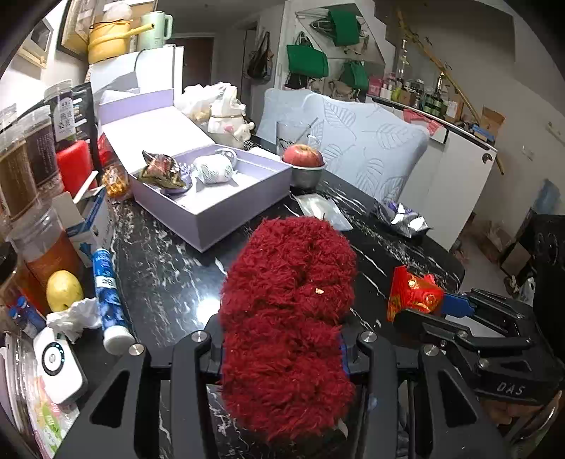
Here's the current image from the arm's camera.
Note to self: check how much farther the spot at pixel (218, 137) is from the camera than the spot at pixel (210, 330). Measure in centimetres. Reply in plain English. 40.2 cm.
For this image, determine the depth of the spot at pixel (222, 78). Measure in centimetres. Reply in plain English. Approximately 280.1 cm.
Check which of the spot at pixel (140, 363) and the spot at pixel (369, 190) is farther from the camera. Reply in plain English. The spot at pixel (369, 190) lies farther out.
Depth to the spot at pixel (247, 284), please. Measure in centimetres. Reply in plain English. About 8.1 cm from the camera.
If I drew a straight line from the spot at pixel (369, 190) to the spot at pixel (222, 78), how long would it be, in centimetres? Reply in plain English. That's roughly 361.1 cm.
